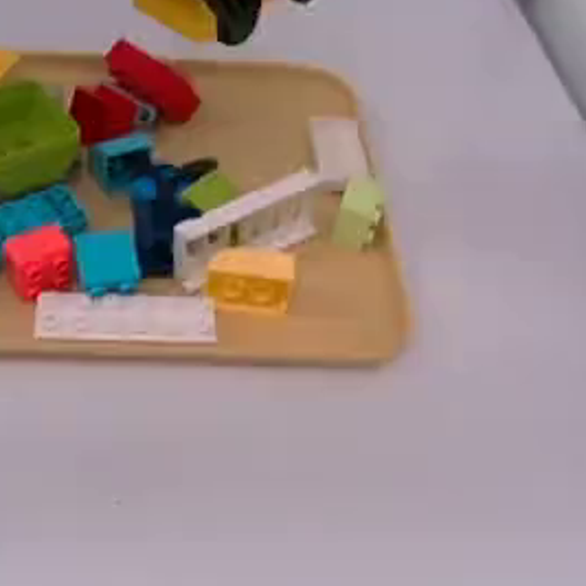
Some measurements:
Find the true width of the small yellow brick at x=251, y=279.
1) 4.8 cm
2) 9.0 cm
1

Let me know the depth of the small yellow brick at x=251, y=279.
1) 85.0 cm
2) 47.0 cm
2

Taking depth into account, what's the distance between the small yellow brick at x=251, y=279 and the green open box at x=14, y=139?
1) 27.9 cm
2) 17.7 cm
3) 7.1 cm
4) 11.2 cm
2

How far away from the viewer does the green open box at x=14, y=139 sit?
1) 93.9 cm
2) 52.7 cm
2

